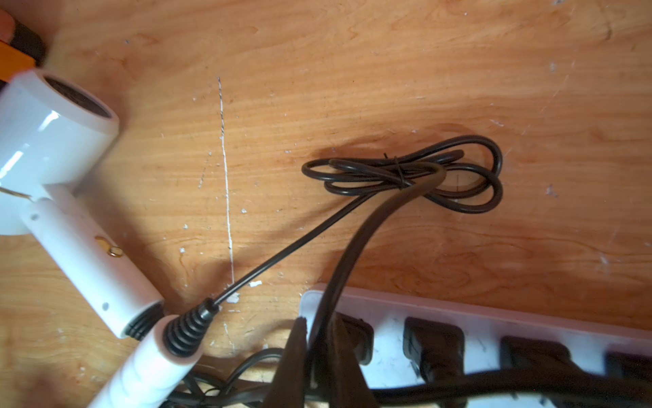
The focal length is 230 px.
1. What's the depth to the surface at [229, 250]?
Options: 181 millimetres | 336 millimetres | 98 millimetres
181 millimetres
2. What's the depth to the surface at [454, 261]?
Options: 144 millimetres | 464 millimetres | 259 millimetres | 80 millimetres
144 millimetres
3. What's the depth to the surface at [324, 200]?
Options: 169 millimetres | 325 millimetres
169 millimetres
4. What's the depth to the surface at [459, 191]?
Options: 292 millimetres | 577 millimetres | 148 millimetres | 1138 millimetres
148 millimetres
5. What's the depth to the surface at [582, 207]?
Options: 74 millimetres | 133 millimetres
133 millimetres
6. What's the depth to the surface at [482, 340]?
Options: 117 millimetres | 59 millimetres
117 millimetres
